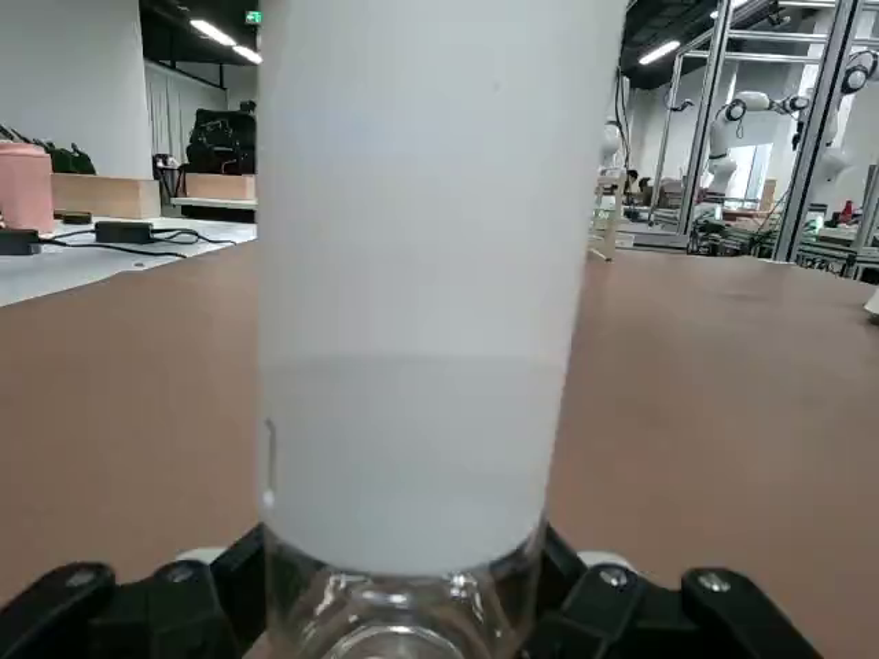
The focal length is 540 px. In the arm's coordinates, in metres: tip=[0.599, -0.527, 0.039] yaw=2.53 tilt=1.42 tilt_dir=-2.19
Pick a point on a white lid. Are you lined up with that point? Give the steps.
White lid: pixel (414, 275)
Spot straight below the gripper: (408, 620)
Gap right in the image ≈ 0.001 m
Gap up in the image ≈ -0.057 m, after correcting for the viewing angle (in raw pixels, the point is above the landing spot)
Image right, in the arm's axes = (cos(yaw), sin(yaw)) = (cos(2.53), sin(2.53)) = (-0.819, 0.574)
Image up, in the arm's axes = (-sin(yaw), cos(yaw)) = (-0.574, -0.819)
Move = gap right * image right + gap up * image up = 0.001 * (-0.819, 0.574) + (-0.057) * (-0.574, -0.819) = (0.032, 0.047) m
Target = tip + move = (0.599, -0.527) + (0.032, 0.047) = (0.631, -0.480) m
Distance to move = sqrt(0.032^2 + 0.047^2) = 0.057 m
Lined up (within 0.02 m)? 0.057 >= 0.02, so no
